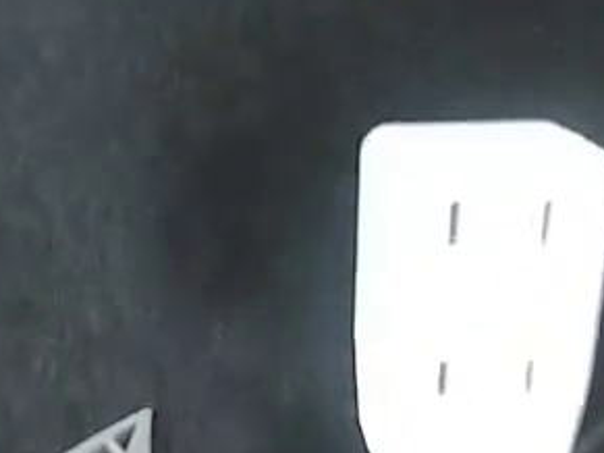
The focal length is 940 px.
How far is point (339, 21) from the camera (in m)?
0.133
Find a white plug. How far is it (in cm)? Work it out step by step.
Location: (486, 217)
Opposite edges: (355, 311), (599, 319)
Span in pixels = √((599 - 355)² + (319 - 311)²) = 244 px
Real span ≈ 3.1 cm
Distance from the camera = focal length × real span / span in pixels = 940 × 3.1 / 244 = 11.9 cm
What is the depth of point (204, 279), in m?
0.142
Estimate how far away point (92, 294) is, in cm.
14.2
